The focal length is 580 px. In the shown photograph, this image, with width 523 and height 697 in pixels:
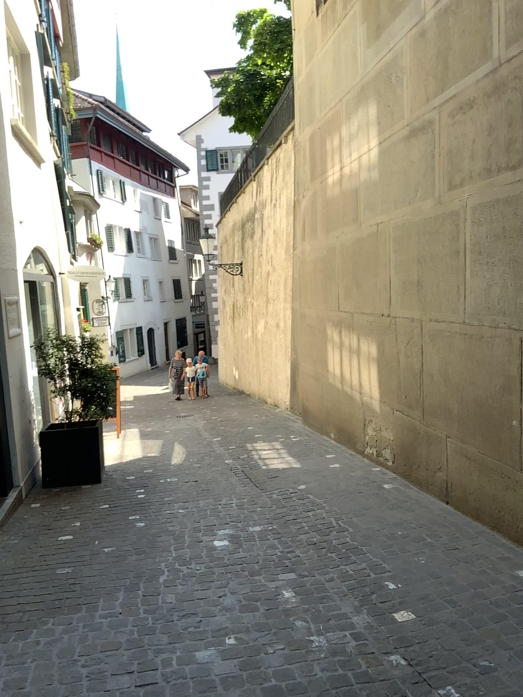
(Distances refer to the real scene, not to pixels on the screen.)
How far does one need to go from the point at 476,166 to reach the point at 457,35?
1011 mm

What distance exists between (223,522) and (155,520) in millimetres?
592

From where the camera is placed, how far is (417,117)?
4.79m

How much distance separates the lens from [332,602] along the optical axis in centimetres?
321

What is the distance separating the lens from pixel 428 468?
493 cm

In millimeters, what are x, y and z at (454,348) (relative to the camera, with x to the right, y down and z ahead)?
(1438, 15, 4348)

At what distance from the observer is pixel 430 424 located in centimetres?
483

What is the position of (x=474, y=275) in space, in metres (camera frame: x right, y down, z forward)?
(1.46, -0.49, 4.02)

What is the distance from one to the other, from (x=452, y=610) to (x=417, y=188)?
3259 millimetres

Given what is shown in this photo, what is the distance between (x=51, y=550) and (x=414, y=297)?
3493 mm

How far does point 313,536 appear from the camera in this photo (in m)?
4.21

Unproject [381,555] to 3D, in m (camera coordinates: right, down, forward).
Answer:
(0.77, 1.36, 3.78)

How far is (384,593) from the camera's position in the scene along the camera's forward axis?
10.7 ft

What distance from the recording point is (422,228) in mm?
4766

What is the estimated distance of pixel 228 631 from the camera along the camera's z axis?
9.63 feet

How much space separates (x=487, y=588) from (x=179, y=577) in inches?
71.0

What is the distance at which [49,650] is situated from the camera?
2.84m
